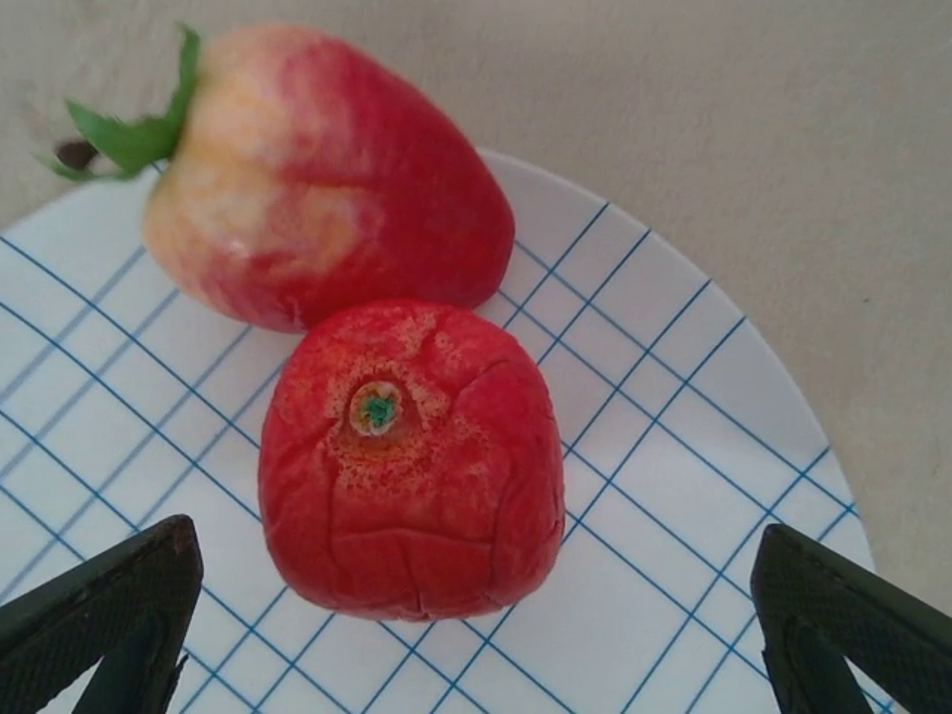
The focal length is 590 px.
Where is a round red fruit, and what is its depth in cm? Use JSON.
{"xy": [411, 484], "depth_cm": 8.5}
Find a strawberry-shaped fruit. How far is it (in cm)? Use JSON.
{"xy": [327, 179], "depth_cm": 10.1}
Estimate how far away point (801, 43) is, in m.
0.171
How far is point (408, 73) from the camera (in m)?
0.161
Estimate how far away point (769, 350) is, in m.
0.145
